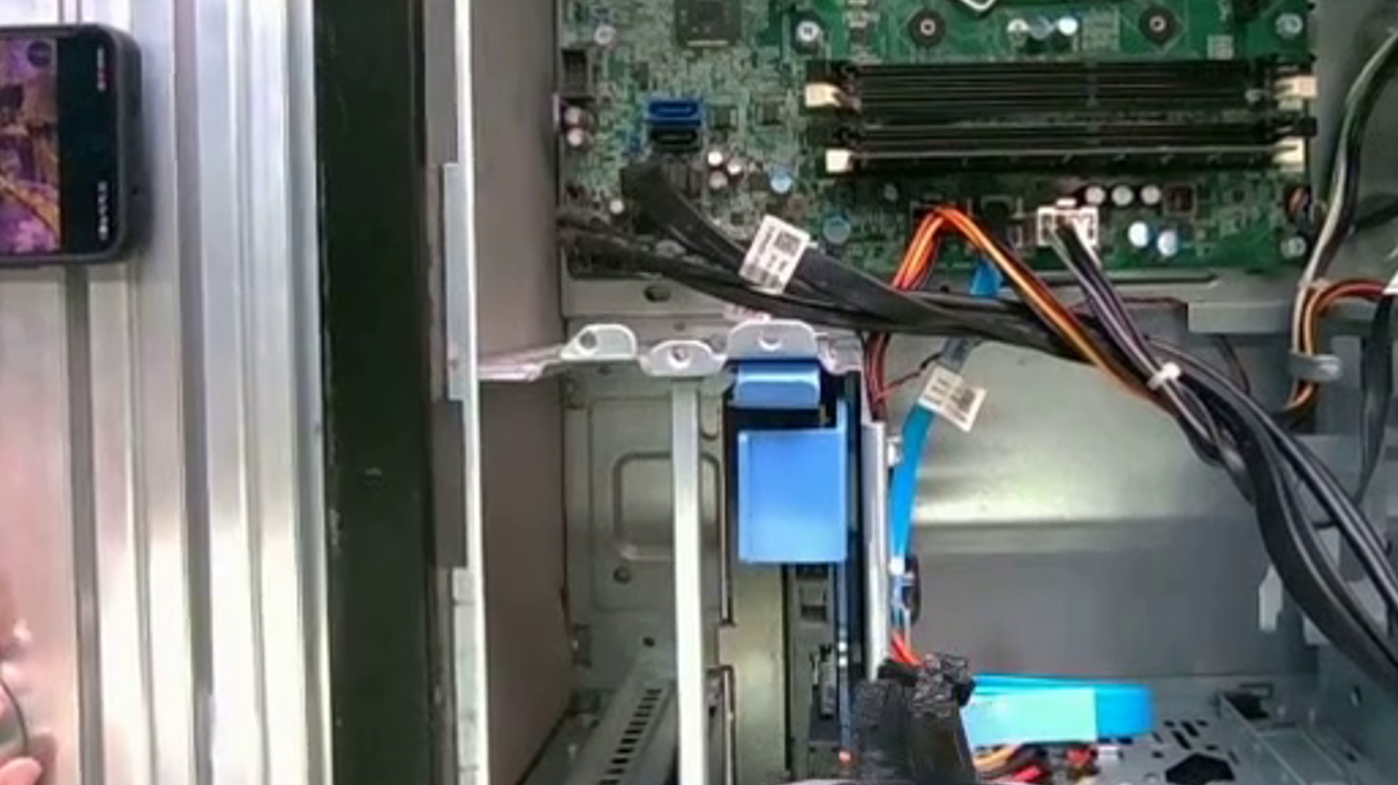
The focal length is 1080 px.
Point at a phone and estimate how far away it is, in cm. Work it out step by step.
Pixel: (50, 88)
Edge pixels: (53, 28), (53, 263)
Apparent span = 263 - 28 = 235 px
Real span: about 7.9 cm
Depth = focal length * real span / apparent span = 1080 * 7.9 / 235 = 36.3 cm
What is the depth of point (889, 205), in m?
0.352
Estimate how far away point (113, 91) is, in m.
0.357
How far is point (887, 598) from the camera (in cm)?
22.7
